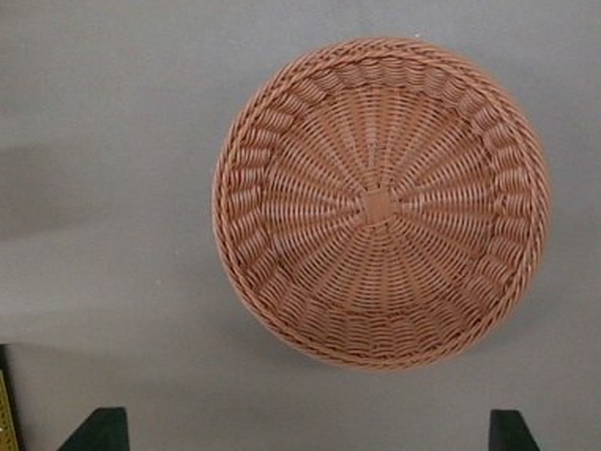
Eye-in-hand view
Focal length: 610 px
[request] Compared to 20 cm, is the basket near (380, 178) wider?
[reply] Yes
